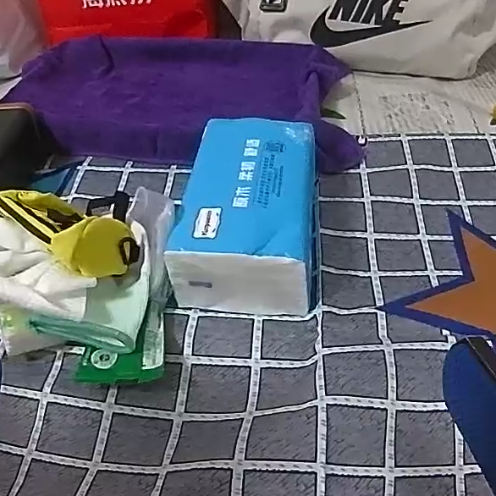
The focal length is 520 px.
(1) If rows were numbered upward starting from the bottom edge, which of the tissue pack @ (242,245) or the green packet @ (101,366) would be in a higher-numbered row? Answer in JSON.
Solution: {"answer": "the tissue pack"}
(2) If this image were rotated 180 degrees, on which side of the green packet @ (101,366) would the tissue pack be, left or right? Answer in JSON.
Solution: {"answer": "left"}
(3) To reach the green packet @ (101,366) starting at the tissue pack, which would be the wrong way to move in the image, left or right? Answer in JSON.
Solution: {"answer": "right"}
